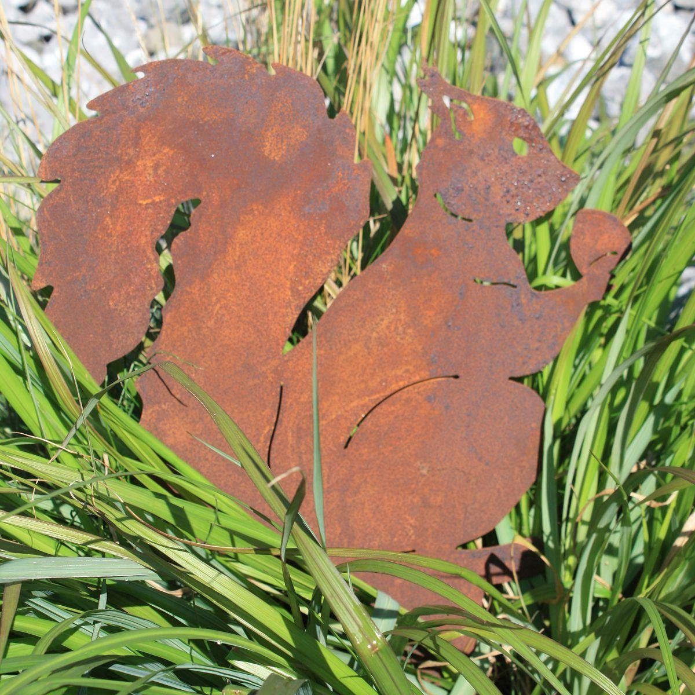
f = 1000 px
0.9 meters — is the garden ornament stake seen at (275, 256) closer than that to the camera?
Yes.
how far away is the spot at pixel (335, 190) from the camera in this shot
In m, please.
0.504 meters.
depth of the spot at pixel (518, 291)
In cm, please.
50.5 centimeters.
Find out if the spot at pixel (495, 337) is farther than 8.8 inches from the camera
Yes.
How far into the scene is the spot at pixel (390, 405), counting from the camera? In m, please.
0.506 meters.
